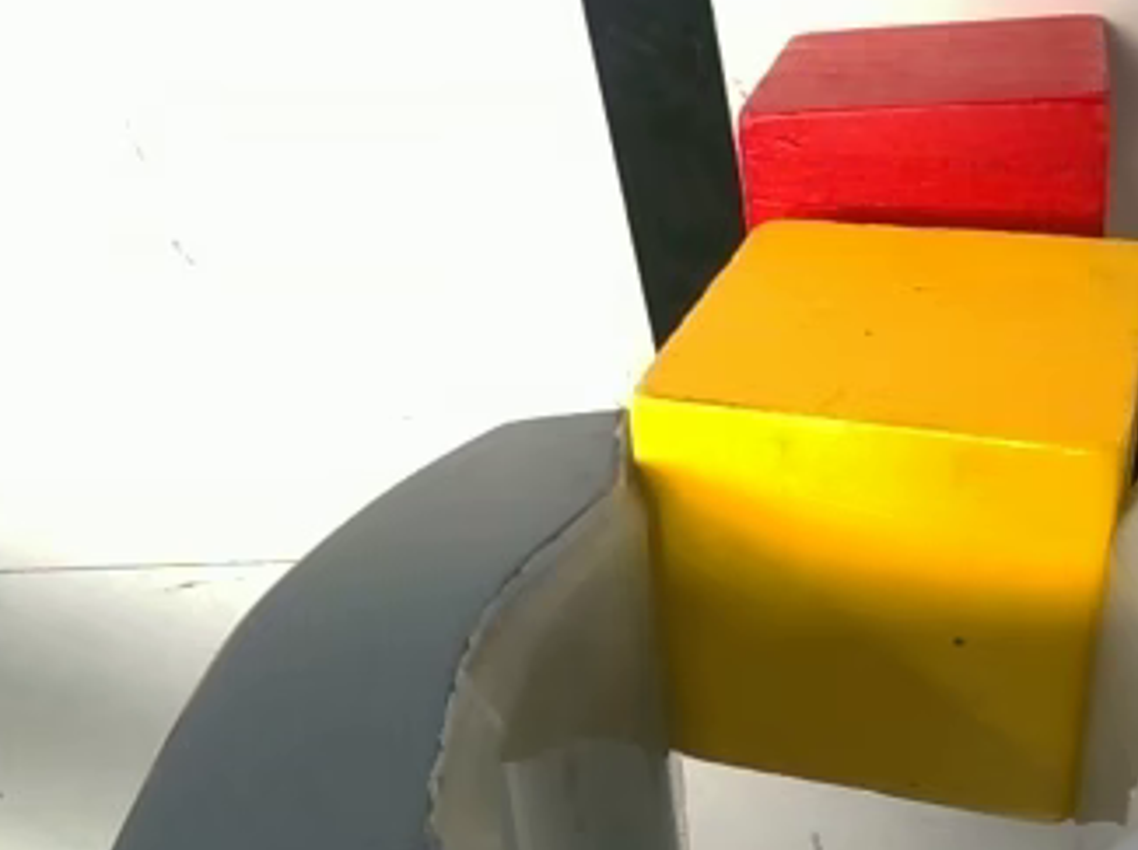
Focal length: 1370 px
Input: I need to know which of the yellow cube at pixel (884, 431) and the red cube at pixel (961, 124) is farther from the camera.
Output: The red cube
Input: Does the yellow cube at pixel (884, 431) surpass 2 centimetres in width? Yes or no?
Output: Yes
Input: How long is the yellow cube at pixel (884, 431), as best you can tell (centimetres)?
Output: 5.5 centimetres
